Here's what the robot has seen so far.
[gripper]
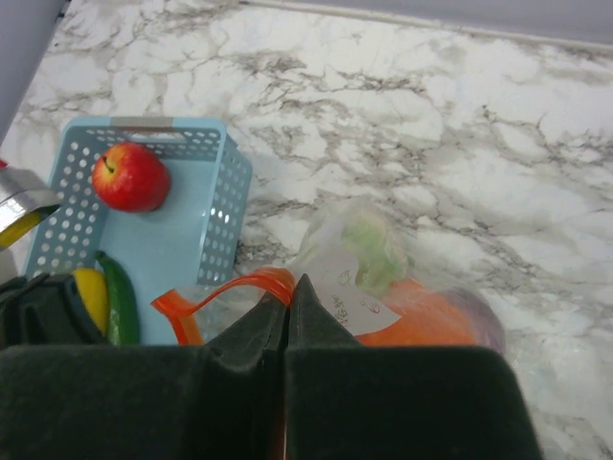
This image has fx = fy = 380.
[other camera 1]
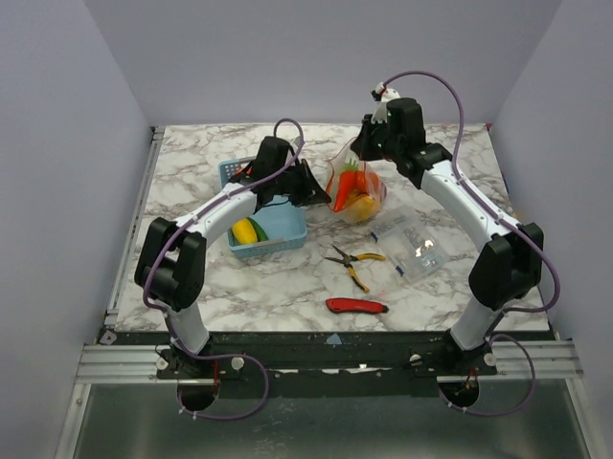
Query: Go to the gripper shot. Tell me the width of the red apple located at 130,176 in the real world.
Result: Around 3.0 inches
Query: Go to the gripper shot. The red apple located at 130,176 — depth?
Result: Around 15.8 inches
